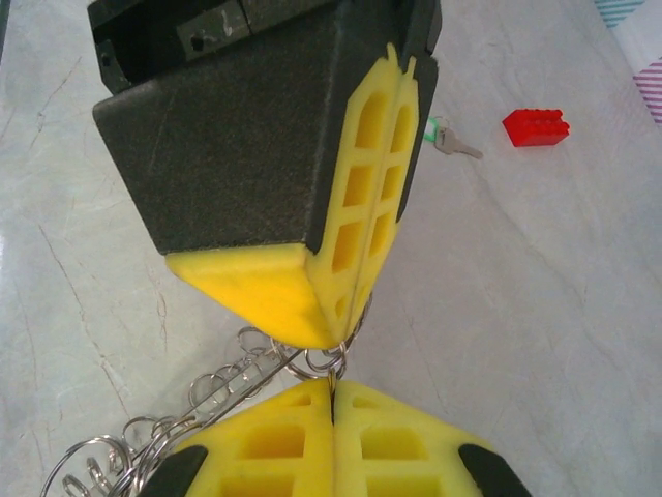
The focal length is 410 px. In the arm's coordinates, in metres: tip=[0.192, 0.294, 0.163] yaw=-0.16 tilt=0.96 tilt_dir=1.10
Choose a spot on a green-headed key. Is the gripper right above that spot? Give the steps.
Green-headed key: at (445, 138)
Going straight down, the gripper lands at: (221, 423)
Gap right in the image ≈ 0.174 m
Gap up in the image ≈ 0.240 m
Image right, in the arm's axes = (cos(yaw), sin(yaw)) = (cos(-0.16), sin(-0.16)) = (0.987, -0.159)
Image up, in the arm's axes = (-sin(yaw), cos(yaw)) = (0.159, 0.987)
Move = gap right × image right + gap up × image up = 0.174 × (0.987, -0.159) + 0.240 × (0.159, 0.987) = (0.210, 0.209) m
Target = tip + move = (0.192, 0.294) + (0.210, 0.209) = (0.402, 0.503) m
Length of the move = √(0.210² + 0.209²) = 0.296 m
Lined up (within 0.02 m)? 0.296 ≥ 0.02, so no
